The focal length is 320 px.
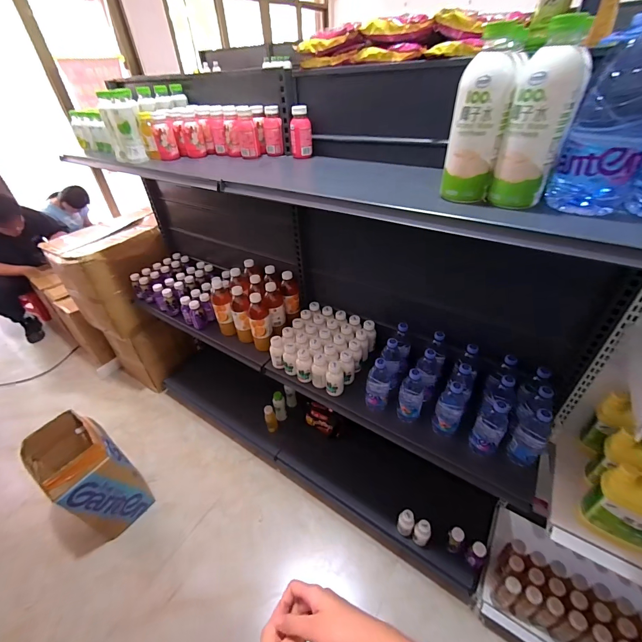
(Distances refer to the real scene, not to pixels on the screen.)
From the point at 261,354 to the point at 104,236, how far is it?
120.7 centimetres

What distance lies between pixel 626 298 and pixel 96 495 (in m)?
1.813

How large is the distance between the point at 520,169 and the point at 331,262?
0.799 meters

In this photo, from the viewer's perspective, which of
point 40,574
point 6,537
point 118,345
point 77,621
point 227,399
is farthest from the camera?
point 227,399

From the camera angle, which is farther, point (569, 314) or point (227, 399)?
point (227, 399)

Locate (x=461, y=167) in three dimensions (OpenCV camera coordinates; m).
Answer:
(0.244, -0.269, 0.547)

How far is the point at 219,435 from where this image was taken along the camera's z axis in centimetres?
184.9

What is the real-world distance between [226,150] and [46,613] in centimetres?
186.0

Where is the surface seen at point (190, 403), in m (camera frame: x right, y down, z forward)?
(-0.863, 0.537, 2.083)

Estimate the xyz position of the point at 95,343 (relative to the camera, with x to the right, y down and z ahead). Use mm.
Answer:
(-1501, 145, 2086)

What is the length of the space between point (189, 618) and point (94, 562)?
1.583 feet

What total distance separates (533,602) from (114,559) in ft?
5.202

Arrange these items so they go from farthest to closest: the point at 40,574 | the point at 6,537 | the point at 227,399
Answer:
1. the point at 227,399
2. the point at 6,537
3. the point at 40,574

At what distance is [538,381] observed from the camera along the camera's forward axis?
911 millimetres

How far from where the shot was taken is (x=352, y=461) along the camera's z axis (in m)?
1.570

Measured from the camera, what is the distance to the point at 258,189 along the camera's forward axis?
31.06 inches

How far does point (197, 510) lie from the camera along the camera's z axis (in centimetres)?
151.1

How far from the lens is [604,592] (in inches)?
41.49

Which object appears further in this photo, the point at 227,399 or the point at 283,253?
the point at 227,399

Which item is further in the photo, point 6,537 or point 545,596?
point 6,537

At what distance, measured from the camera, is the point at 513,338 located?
948 millimetres

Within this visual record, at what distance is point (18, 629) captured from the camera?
1.222 m

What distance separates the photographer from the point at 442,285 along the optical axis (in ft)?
3.542
